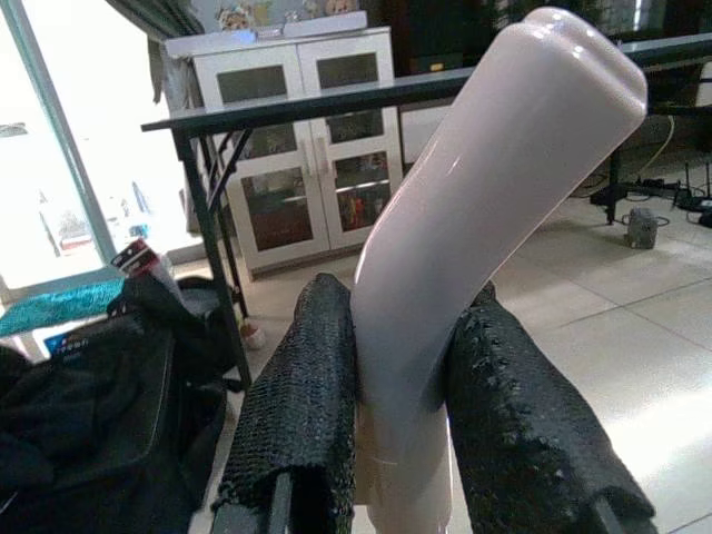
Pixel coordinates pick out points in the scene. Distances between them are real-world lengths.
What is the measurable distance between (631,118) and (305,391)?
0.201 feet

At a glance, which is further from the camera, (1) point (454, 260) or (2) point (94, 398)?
(2) point (94, 398)

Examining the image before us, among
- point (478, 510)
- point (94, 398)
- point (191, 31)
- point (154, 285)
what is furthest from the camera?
point (191, 31)

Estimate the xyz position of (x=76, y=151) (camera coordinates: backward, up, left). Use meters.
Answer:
(-1.779, 0.434, 1.109)

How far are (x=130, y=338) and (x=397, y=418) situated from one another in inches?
41.44

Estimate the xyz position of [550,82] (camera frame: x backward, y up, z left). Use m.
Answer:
(-0.063, 0.025, -0.027)

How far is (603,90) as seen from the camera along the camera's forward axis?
64 mm

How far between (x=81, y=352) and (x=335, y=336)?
1106mm

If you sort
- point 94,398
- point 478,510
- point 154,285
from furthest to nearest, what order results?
point 154,285, point 94,398, point 478,510

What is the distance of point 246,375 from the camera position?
0.947 m

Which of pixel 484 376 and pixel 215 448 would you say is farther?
pixel 215 448

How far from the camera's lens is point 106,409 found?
785 millimetres

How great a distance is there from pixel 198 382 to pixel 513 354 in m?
1.007

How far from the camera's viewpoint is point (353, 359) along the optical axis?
7.7cm

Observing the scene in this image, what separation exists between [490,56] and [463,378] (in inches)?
1.98

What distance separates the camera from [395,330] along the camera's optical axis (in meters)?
0.077

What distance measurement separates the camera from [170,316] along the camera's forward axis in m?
1.054

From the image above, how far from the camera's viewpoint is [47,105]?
1710 mm

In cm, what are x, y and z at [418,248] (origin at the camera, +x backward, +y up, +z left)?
(-7.3, 0.2, -1.0)

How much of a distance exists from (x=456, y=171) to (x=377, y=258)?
2.0cm

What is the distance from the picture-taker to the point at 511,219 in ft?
0.231

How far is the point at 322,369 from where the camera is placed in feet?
0.213
